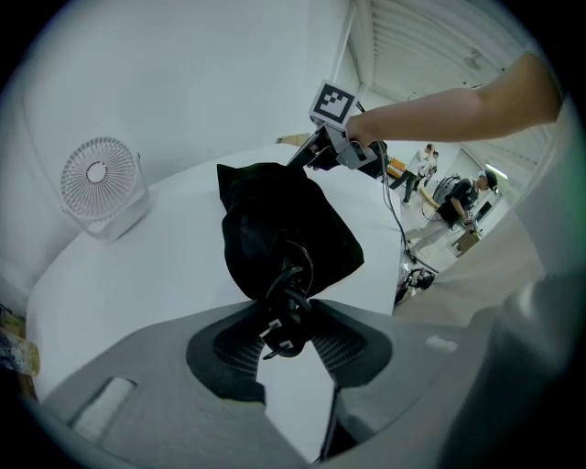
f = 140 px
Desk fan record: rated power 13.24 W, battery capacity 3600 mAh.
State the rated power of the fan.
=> 13.24 W
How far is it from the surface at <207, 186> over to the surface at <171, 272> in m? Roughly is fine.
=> 0.23 m.
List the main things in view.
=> Fan, black fabric item, table, grippers, marker, arm, people
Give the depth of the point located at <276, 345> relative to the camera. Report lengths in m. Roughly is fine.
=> 0.09 m.
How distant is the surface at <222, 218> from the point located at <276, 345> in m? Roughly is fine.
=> 0.22 m.
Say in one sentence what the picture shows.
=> Gripper devices are positioned around a black fabric item on a white table, with people in the background.
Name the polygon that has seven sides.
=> Heptagon
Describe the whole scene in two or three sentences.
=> A wide-angle view shows a white table holding a small white fan and a dark, soft item that looks like a bag or folded cloth. An arm reaches in from the right with a gripper device that carries a black-and-white square marker. In the background, people are standing in a bright room with white walls.
